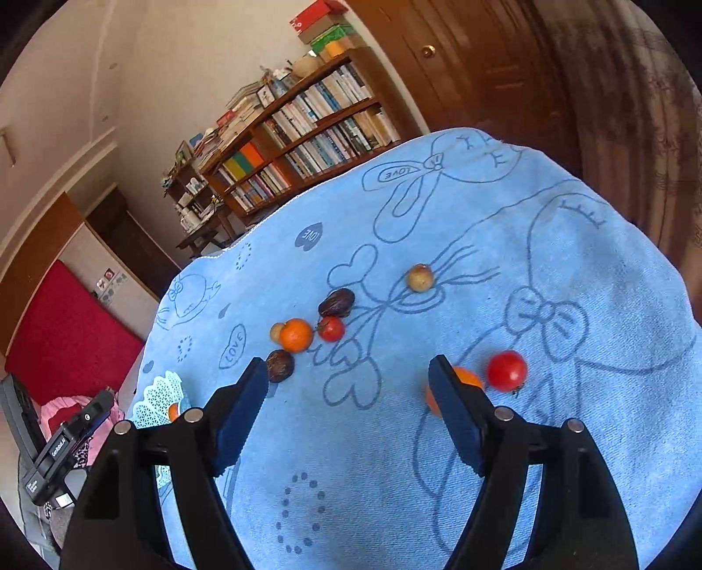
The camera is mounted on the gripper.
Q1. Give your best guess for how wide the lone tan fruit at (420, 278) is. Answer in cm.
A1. About 2.8 centimeters.

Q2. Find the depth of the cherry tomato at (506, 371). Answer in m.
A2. Around 0.146 meters.

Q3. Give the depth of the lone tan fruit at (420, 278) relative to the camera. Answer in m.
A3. About 0.251 meters from the camera.

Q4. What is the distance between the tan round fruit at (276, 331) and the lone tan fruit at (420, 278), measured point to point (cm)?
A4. 17.8 centimeters or so.

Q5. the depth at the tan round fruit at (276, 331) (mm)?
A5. Estimated at 314 millimeters.

